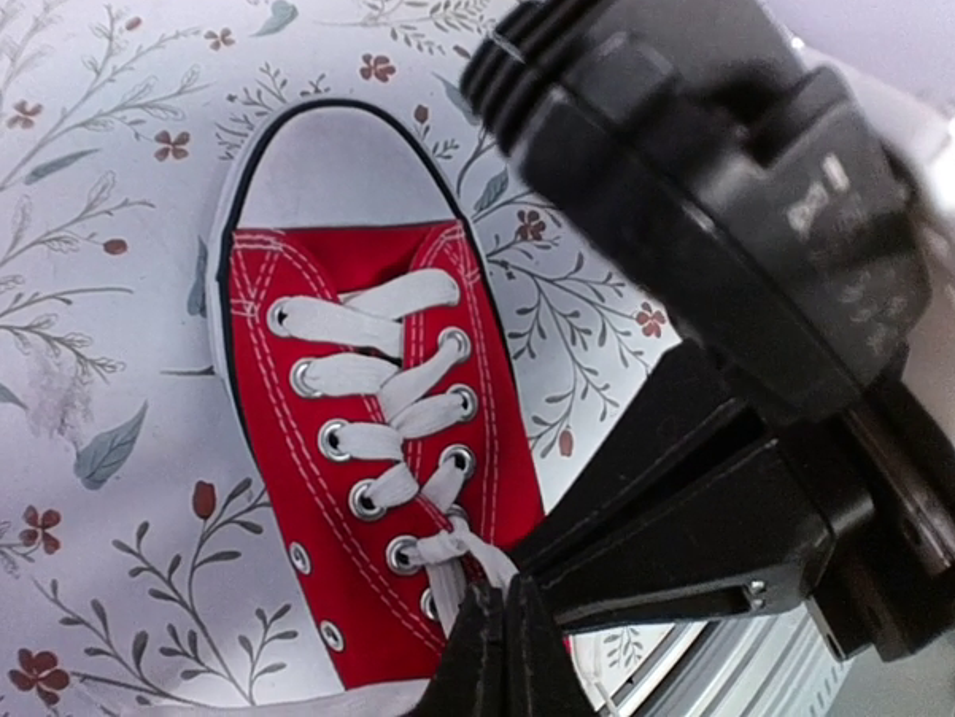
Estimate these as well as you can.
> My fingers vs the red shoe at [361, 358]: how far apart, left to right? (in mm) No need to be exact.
Left: 35 millimetres.
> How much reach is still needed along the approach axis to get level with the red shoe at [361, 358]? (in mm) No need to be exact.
50 millimetres.
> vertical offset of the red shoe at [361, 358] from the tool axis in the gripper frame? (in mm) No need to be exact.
Up: 25 millimetres.
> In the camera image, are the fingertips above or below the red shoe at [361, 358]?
Below.
